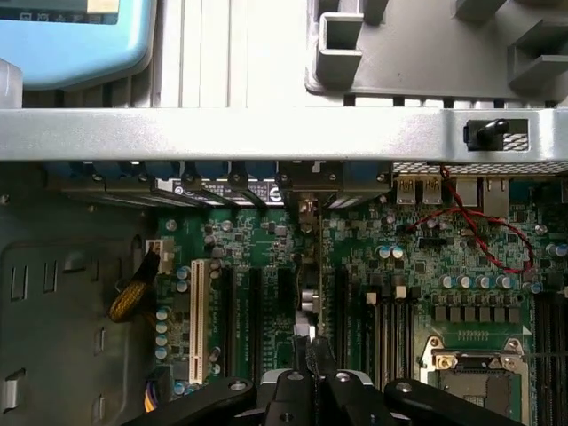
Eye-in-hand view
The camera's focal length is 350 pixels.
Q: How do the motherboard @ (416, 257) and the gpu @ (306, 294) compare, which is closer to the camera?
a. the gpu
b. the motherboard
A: a.
